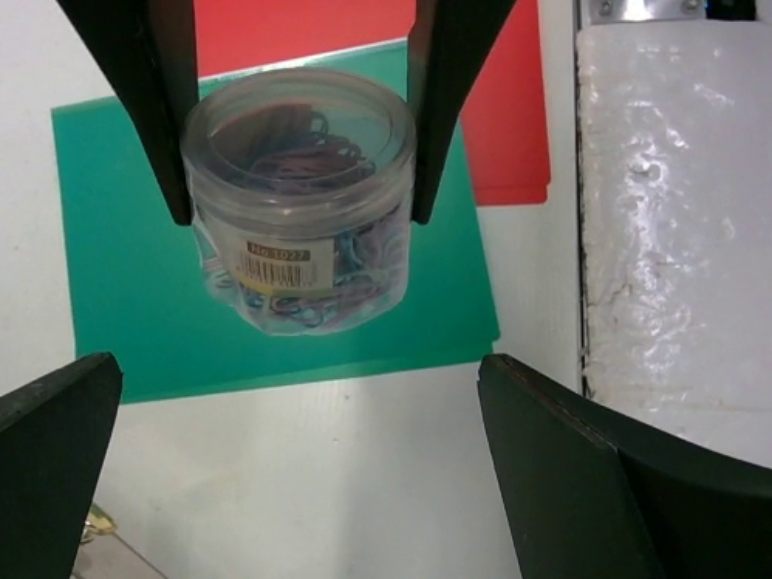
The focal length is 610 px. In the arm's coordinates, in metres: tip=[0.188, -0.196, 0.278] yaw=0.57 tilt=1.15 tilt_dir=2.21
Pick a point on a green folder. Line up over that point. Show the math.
Green folder: pixel (141, 305)
Going straight down, the gripper lands at: (381, 427)
Error right in the picture ≈ -0.177 m
Error up in the picture ≈ 0.092 m
Picture right, in the arm's axes = (cos(yaw), sin(yaw)) = (cos(0.57), sin(0.57)) = (0.842, 0.540)
Picture up, in the arm's axes = (-sin(yaw), cos(yaw)) = (-0.540, 0.842)
Move = error right * picture right + error up * picture up = -0.177 * (0.842, 0.540) + 0.092 * (-0.540, 0.842) = (-0.199, -0.018) m
Goal = tip + move = (0.188, -0.196) + (-0.199, -0.018) = (-0.011, -0.214) m
Length of the move = sqrt((-0.199)^2 + (-0.018)^2) = 0.200 m
Lined up already (within 0.02 m)? 0.200 >= 0.02, so no
